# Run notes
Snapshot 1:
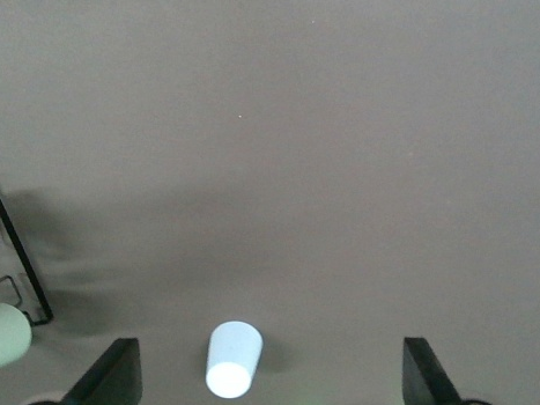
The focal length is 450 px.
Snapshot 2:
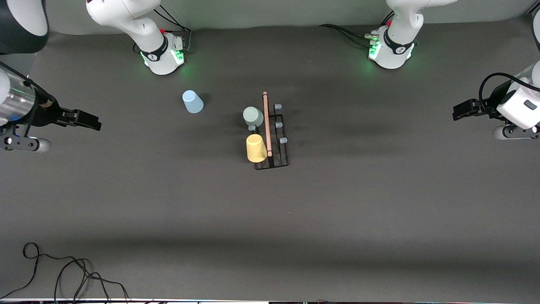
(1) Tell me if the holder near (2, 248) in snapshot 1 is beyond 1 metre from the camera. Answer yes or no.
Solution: No
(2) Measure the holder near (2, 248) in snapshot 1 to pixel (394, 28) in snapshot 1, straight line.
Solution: 0.594 metres
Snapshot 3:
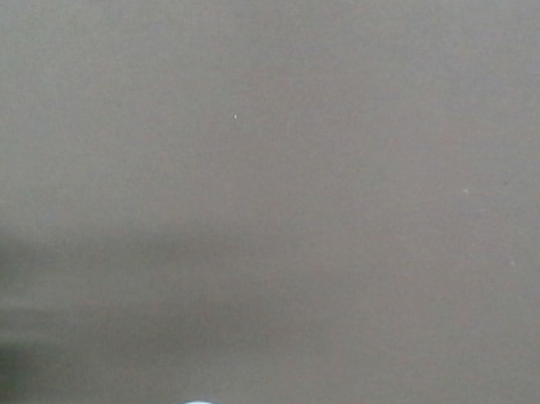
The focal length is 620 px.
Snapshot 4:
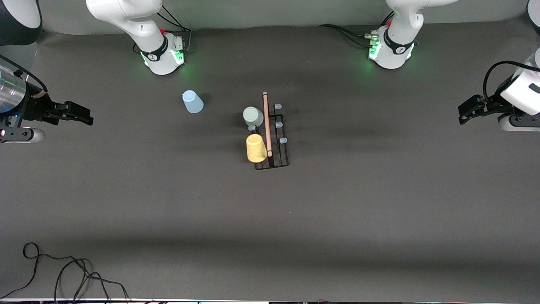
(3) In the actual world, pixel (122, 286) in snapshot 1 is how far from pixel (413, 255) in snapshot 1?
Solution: 0.413 metres
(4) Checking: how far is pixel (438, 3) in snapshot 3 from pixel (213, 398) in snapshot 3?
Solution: 0.442 metres
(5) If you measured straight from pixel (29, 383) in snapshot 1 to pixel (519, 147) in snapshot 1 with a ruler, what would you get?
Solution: 0.792 metres
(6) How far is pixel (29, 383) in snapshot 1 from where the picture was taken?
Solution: 0.710 metres
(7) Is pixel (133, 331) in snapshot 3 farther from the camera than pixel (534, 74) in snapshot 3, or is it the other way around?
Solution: Pixel (133, 331) in snapshot 3
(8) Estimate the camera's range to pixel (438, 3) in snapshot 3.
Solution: 0.526 metres
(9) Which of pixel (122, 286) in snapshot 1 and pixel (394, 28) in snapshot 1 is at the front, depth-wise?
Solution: Pixel (394, 28) in snapshot 1
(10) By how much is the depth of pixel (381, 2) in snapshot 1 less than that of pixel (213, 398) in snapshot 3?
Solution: 0.134 metres
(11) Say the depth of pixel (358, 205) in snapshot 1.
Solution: 0.593 metres
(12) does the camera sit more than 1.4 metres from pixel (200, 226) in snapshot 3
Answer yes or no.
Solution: No
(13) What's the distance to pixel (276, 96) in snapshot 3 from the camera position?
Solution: 0.559 metres
